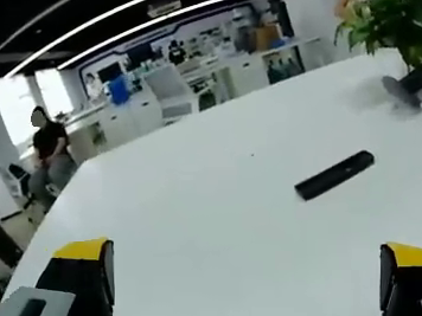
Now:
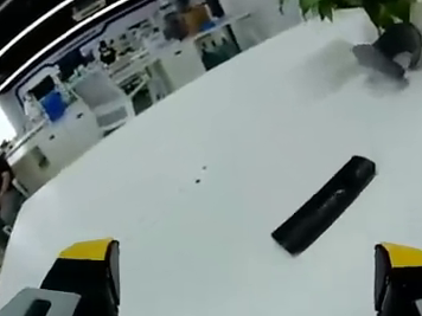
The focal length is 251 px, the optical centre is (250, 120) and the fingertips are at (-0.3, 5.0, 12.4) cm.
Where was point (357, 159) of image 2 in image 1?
[364, 152]
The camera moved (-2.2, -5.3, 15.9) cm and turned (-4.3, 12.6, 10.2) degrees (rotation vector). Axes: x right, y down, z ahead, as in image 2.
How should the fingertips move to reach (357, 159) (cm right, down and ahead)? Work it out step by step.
Match in image 1: (364, 152)
Lens distortion: too large to triangulate
Depth by eye ≈ 29.5 cm
Right of the camera ≈ 13.5 cm
Down from the camera ≈ 4.9 cm
Offset = (right, down, depth) - fingertips = (13.5, 4.9, 29.5) - (-0.3, 5.0, 12.4) = (13.8, -0.1, 17.1) cm
Would closing now pinch that exact spot? no
